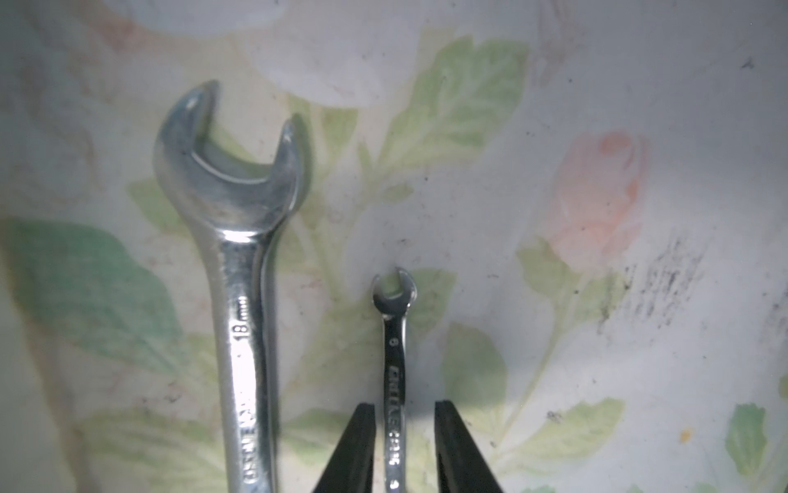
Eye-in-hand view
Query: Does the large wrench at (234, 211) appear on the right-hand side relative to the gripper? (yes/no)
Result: No
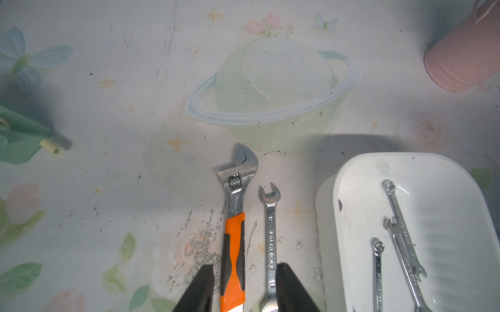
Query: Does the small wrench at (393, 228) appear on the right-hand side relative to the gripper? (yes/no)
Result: Yes
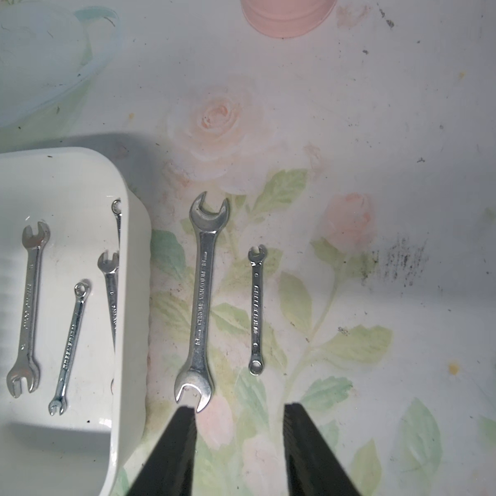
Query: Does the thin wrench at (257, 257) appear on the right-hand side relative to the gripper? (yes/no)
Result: Yes
